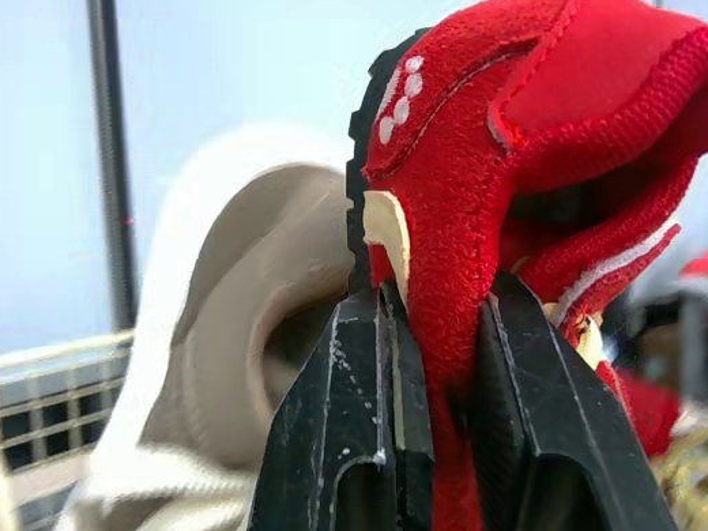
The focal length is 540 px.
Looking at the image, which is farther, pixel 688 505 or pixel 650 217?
pixel 688 505

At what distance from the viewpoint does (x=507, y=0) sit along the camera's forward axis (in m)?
0.085

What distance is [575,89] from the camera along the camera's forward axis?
71mm

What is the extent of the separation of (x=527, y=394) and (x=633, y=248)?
35 mm

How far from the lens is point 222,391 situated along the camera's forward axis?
153 millimetres

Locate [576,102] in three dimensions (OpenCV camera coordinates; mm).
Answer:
(30, -22, 70)

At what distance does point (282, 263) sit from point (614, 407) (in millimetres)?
109

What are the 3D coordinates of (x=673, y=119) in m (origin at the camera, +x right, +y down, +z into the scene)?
(0.042, -0.019, 0.067)

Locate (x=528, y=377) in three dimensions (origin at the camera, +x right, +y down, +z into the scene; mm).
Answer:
(21, 13, 63)

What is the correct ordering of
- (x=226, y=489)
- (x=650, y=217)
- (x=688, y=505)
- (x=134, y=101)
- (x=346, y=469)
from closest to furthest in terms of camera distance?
(x=346, y=469)
(x=650, y=217)
(x=226, y=489)
(x=688, y=505)
(x=134, y=101)

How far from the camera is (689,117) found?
0.072 metres

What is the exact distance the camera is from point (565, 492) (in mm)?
57

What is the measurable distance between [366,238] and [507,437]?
45mm

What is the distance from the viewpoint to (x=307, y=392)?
0.216ft

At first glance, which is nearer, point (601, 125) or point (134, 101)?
point (601, 125)

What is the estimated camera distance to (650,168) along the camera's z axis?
80 millimetres

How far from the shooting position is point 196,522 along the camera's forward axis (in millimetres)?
147

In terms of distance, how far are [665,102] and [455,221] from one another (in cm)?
3.0

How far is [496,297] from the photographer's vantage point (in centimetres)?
7.2

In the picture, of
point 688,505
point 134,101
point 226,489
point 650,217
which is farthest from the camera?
point 134,101

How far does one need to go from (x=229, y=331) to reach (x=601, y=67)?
120 mm

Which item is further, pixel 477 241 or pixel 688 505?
pixel 688 505
